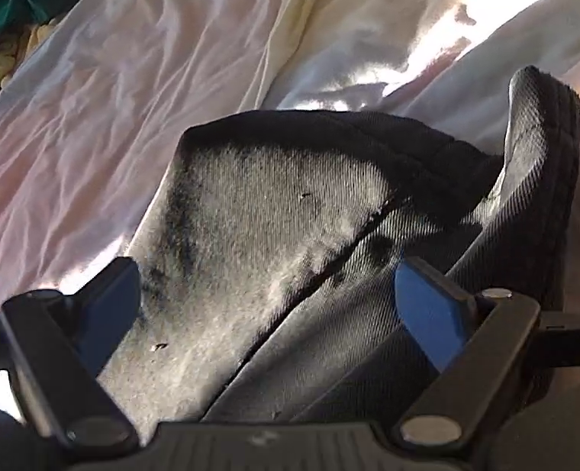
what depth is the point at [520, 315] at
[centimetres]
approximately 8.6cm
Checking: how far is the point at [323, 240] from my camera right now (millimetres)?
approximately 229mm
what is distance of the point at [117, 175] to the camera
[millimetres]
approximately 450mm
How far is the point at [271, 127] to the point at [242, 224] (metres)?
approximately 0.045m
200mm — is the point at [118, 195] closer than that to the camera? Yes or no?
no
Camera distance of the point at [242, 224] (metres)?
approximately 0.255m
